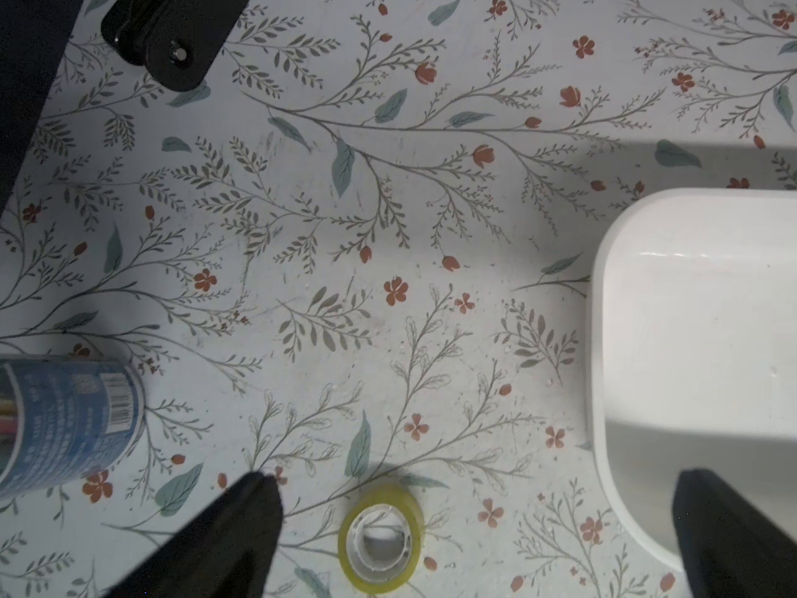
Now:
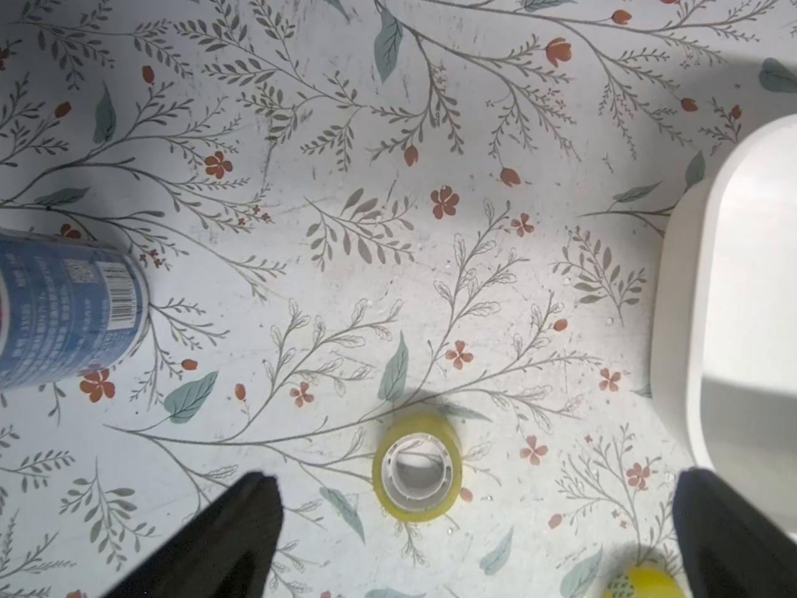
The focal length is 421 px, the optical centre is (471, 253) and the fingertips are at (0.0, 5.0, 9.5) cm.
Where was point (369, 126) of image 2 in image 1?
[330, 234]
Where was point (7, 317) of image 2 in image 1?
[22, 428]
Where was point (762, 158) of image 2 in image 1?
[641, 228]
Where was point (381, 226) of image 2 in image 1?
[342, 317]
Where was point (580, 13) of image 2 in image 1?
[498, 123]
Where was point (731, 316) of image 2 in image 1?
[656, 366]
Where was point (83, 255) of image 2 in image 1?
[90, 369]
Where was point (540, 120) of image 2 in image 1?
[472, 212]
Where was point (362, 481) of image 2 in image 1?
[332, 559]
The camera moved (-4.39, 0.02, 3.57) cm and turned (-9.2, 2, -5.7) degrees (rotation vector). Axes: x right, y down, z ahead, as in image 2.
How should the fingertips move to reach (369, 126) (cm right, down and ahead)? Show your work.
Match in image 1: (330, 234)
Lens distortion: small
With the camera's turn undone = (330, 234) rotated by (9.2, -2, 5.7) degrees = (316, 149)
Parallax in x = 316 − 369 = -53 px
Pixels from centre = 316 − 471 = -155 px
Depth = (focal length × move right − pixels from centre × move ahead) / parallax = (421 × (-4.39) − (-155) × 3.57) / (-53) = (-1848.19 − (-553.35)) / (-53) = -1294.84 / (-53) = 24.4 cm
Right of the camera ≈ -5.9 cm
Down from the camera ≈ -6.9 cm
From the fingertips = (right, down, depth) − fingertips = (-5.9, -6.9, 24.4) − (0.0, 5.0, 9.5) = (-5.9, -11.9, 14.9) cm
If I closed now, would that point be between the fingertips? no
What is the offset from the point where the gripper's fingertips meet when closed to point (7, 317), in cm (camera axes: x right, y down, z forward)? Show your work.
Match in image 1: (22, 428)
Lens distortion: small
With the camera's turn undone = (22, 428) rotated by (9.2, -2, 5.7) degrees = (-1, 313)
Parallax in x = -1 − 7 = -8 px, too small to triangulate
Estimated depth ≈ 16.0 cm
Right of the camera = (x − centre x) × depth / focal length = (7 − 471) × 16.0 / 421 = -17.6 cm
Down from the camera = (y − centre y) × depth / focal length = (317 − 253) × 16.0 / 421 = 2.4 cm
From the fingertips = (right, down, depth) − fingertips = (-17.6, 2.4, 16.0) − (0.0, 5.0, 9.5) = (-17.6, -2.6, 6.5) cm
If I closed now, would that point be between the fingertips? no
